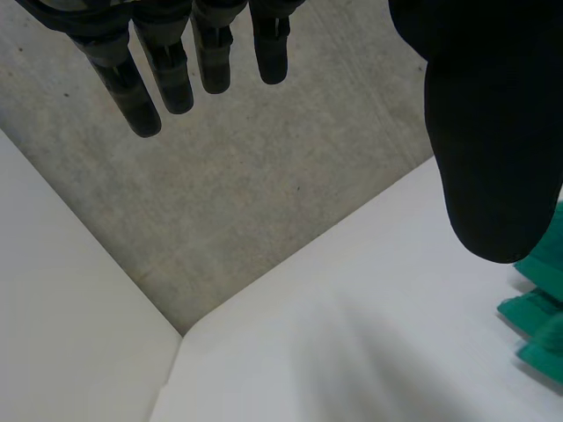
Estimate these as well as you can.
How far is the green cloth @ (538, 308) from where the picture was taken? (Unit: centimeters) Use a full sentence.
The z-distance from the camera to the green cloth @ (538, 308) is 23.1 cm.
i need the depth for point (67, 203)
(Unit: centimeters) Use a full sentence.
Point (67, 203) has a depth from the camera of 62.2 cm.
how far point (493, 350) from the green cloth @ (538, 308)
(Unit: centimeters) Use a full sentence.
The distance separating point (493, 350) and the green cloth @ (538, 308) is roughly 4.1 cm.
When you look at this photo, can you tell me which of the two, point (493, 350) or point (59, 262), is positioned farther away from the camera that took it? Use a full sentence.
Comparing point (493, 350) with point (59, 262), the object at greater depth is point (59, 262).
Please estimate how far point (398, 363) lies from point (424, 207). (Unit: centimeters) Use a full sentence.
Point (398, 363) and point (424, 207) are 26.9 cm apart.
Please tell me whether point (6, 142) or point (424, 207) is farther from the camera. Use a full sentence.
Of the pair point (6, 142) and point (424, 207), the one farther out is point (6, 142).
